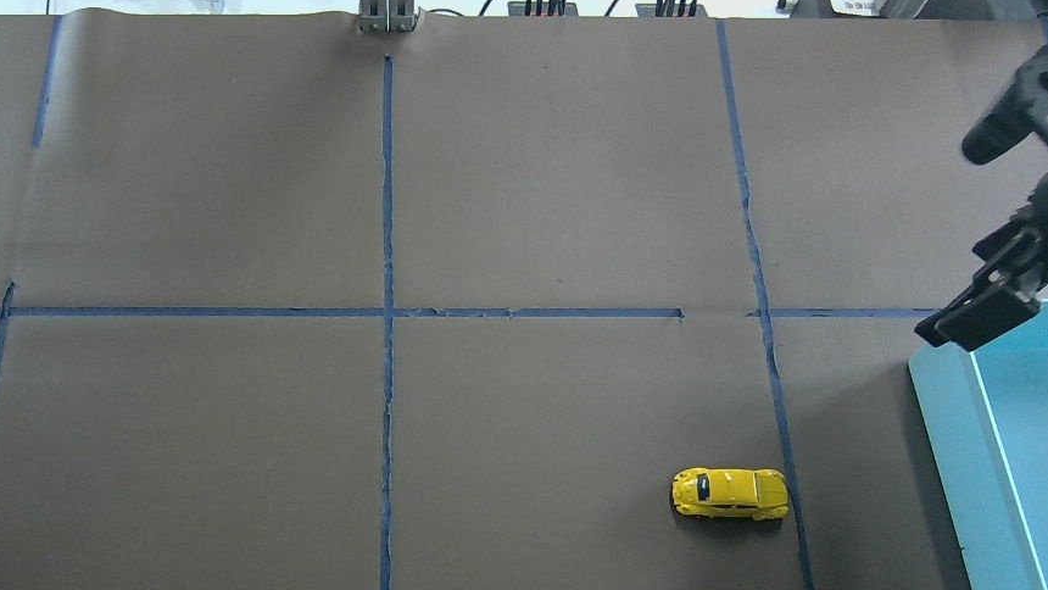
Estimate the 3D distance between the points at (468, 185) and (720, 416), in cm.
37.0
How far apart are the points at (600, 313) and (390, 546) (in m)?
0.331
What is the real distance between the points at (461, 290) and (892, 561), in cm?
49.5
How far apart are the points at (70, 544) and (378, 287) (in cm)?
40.0
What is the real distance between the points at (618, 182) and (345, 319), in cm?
35.0
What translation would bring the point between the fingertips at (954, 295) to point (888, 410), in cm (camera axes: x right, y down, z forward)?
7.3, 8.6, 21.7
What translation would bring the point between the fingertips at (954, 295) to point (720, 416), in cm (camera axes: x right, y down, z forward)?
-9.8, 9.2, 21.5
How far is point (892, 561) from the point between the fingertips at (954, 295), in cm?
28.7
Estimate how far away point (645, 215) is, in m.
0.941
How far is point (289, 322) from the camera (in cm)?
89.2
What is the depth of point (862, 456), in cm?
84.8
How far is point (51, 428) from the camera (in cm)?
85.2
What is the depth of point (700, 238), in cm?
93.6
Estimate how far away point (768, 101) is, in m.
0.994
